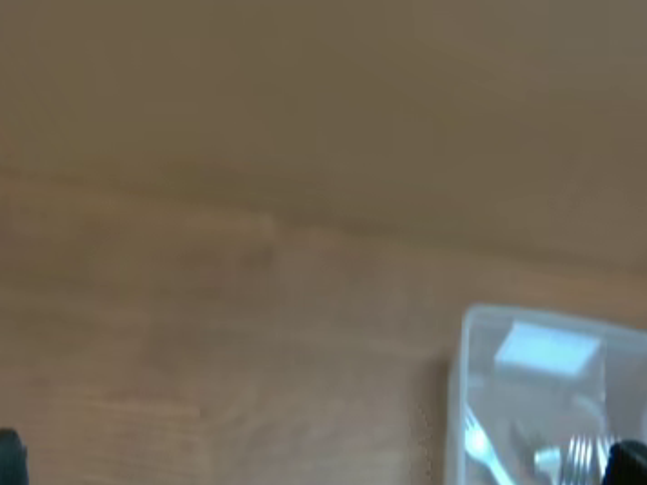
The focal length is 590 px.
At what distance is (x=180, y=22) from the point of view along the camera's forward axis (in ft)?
1.74

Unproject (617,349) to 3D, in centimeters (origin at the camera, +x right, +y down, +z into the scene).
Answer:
(26.6, 9.7, 53.3)

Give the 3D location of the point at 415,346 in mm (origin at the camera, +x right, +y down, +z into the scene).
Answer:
(96, 109, 619)

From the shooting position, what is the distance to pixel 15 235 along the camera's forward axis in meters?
0.67

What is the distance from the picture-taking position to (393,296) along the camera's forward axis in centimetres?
65.6

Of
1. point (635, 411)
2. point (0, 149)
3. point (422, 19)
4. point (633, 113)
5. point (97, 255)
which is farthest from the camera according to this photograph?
point (0, 149)

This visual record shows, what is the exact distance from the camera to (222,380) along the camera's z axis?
57.7 cm

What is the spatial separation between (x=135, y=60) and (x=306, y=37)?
0.17 meters

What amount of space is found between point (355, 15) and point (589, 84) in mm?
215

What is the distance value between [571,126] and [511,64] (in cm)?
9.2

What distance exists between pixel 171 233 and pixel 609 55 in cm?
48.2

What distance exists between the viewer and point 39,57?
584 millimetres

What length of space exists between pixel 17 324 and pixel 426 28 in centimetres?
48.9

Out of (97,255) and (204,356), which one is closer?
(204,356)

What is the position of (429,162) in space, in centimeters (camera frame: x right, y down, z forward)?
(11.0, -8.3, 61.8)

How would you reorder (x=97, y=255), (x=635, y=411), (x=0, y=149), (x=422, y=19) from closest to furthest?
(x=422, y=19) < (x=635, y=411) < (x=97, y=255) < (x=0, y=149)

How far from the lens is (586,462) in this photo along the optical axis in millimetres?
552

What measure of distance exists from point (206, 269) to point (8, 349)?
0.21 m

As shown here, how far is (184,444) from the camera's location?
0.53 m

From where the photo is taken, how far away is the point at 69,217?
2.263ft

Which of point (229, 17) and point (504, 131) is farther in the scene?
point (504, 131)

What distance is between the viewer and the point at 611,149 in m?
0.57
